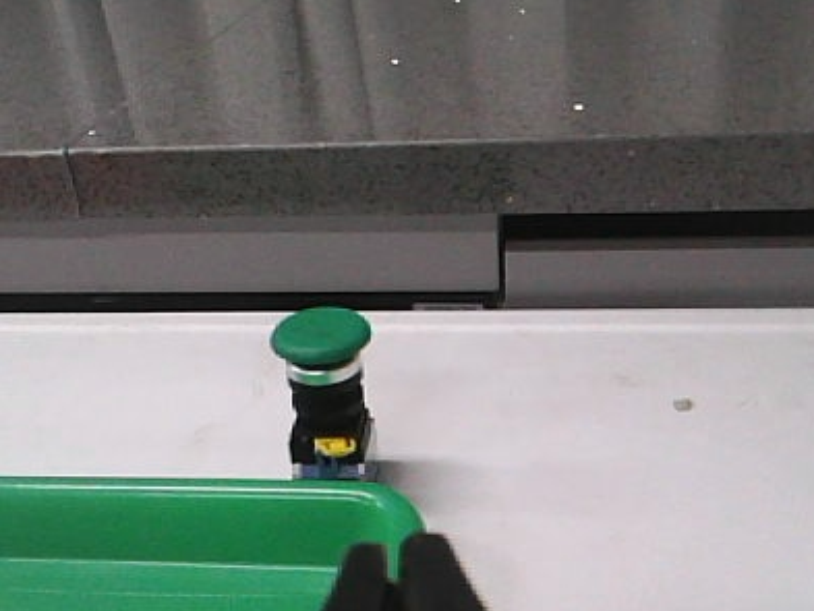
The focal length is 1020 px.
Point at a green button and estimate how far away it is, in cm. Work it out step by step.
Position in the image: (317, 336)
Edges: (272, 337), (369, 337)
Span in the image = 369 - 272 = 97 px
True span ≈ 3.7 cm
Depth = focal length * true span / span in the image = 1020 * 3.7 / 97 = 38.9 cm
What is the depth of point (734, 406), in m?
0.461
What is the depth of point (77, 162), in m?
0.537
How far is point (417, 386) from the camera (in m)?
0.495
